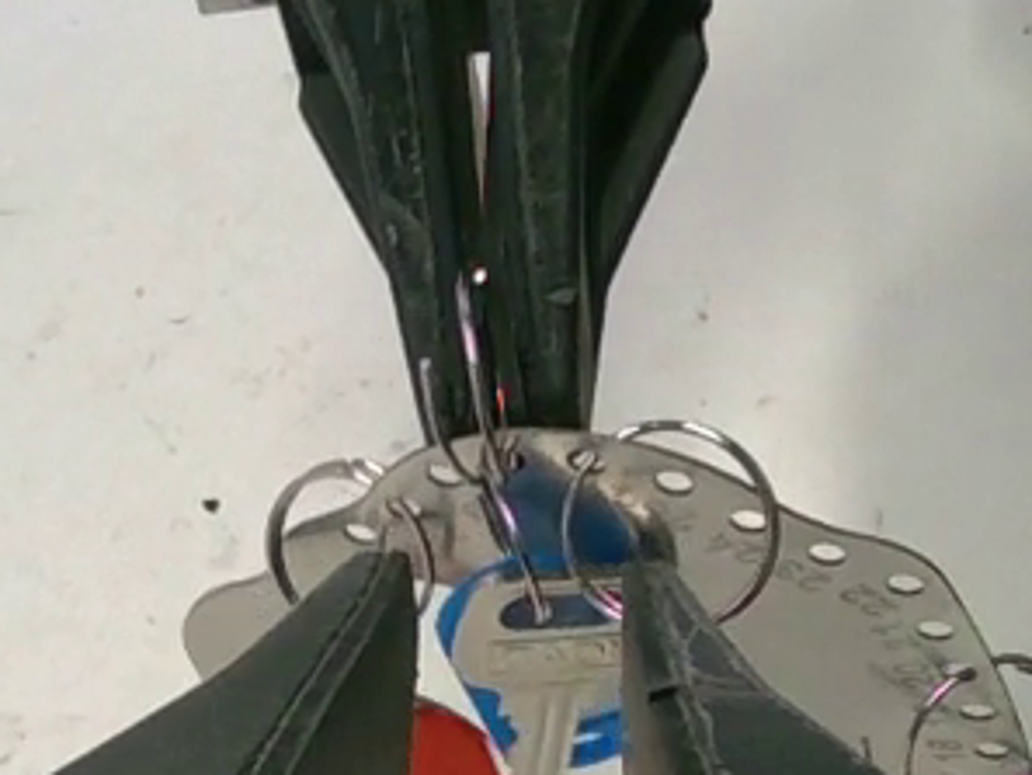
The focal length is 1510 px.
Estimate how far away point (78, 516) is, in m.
0.49
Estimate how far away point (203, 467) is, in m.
0.49
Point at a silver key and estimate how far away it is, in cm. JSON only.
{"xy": [547, 665], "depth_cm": 17.3}
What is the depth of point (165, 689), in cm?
42.9
